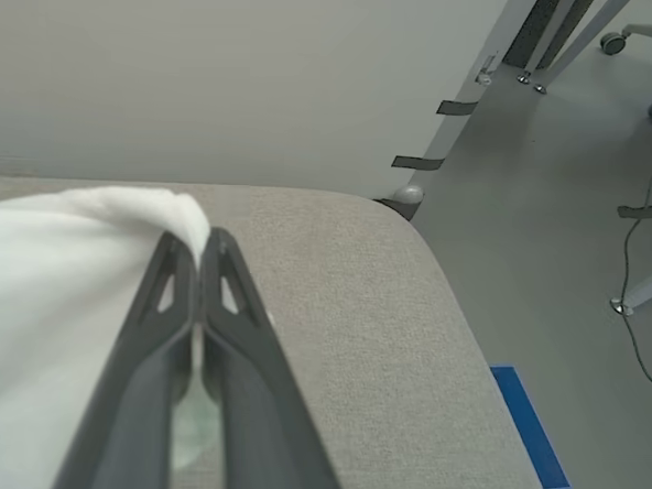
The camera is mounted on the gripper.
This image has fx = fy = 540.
estimated 3D distance, the point at (413,80) to the point at (202,52): 232 mm.
estimated 3D distance, the point at (373,154) to the point at (105,43): 353 mm.
estimated 3D distance, the point at (359,242) to the point at (433,95): 228 mm.
